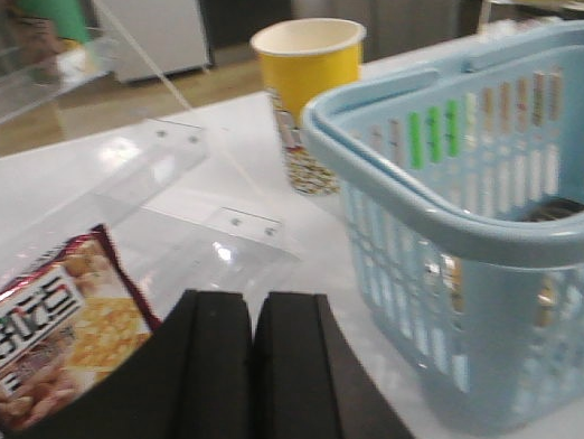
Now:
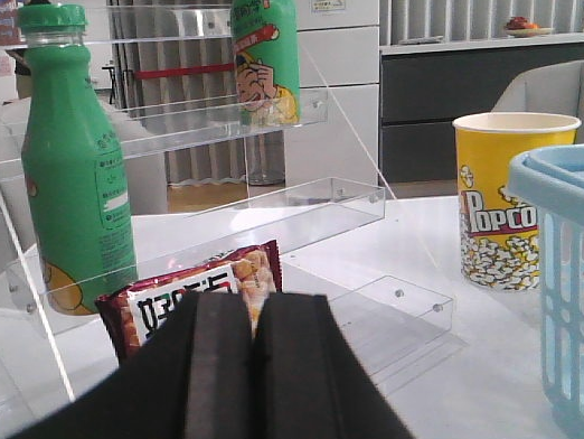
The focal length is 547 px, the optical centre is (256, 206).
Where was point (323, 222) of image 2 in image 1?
[150, 179]
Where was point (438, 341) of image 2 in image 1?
[274, 261]
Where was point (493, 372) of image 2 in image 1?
[321, 283]
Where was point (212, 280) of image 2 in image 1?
[45, 288]
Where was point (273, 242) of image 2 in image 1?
[100, 227]
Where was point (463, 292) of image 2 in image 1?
[291, 205]
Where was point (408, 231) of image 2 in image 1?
[238, 141]
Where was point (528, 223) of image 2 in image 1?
hidden
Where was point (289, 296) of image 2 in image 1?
on the gripper
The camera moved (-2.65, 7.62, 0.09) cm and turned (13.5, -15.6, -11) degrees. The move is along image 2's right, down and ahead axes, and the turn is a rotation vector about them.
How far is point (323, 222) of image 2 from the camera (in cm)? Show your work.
Match in image 1: (150, 179)
Lens distortion: small
With the camera's turn undone = (150, 179) rotated by (-13.5, 15.6, 11) degrees = (294, 303)
Parallax in y = 303 - 222 = 81 px
Pixels from centre = 303 - 206 = 97 px
Depth = (focal length * move down - pixels from centre * move ahead) / parallax = (547 * 7.62 - 97 * 0.09) / 81 = (4168.14 - 8.73) / 81 = 4159.41 / 81 = 51.4 cm
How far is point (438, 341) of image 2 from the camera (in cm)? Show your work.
Match in image 1: (274, 261)
Lens distortion: small
With the camera's turn undone = (274, 261) rotated by (-13.5, 15.6, 11) degrees = (408, 421)
Parallax in y = 421 - 341 = 80 px
Pixels from centre = 421 - 206 = 215 px
Depth = (focal length * move down - pixels from centre * move ahead) / parallax = (547 * 7.62 - 215 * 0.09) / 80 = (4168.14 - 19.35) / 80 = 4148.79 / 80 = 51.9 cm
